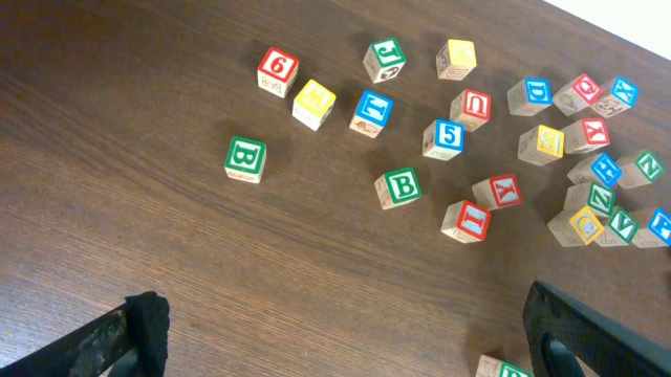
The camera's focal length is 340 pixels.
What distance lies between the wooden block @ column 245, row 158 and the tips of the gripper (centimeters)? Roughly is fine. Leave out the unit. 22
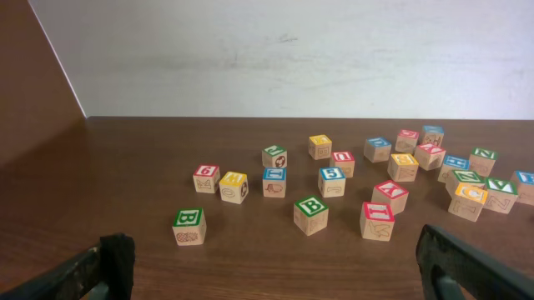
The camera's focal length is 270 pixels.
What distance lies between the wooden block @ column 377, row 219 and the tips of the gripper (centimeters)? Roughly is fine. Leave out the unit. 24
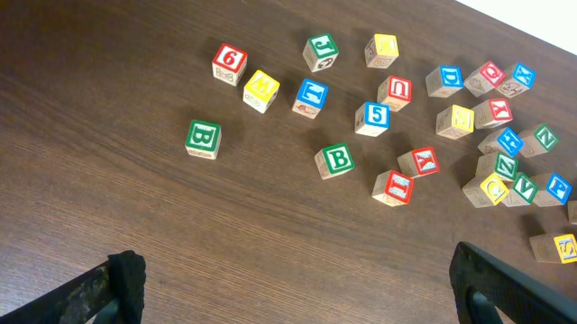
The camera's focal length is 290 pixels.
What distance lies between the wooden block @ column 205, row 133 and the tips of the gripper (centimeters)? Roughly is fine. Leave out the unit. 23
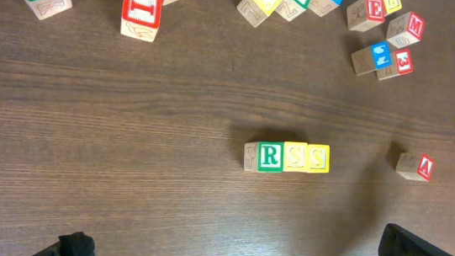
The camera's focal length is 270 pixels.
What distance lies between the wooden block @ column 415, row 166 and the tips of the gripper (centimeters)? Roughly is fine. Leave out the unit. 38
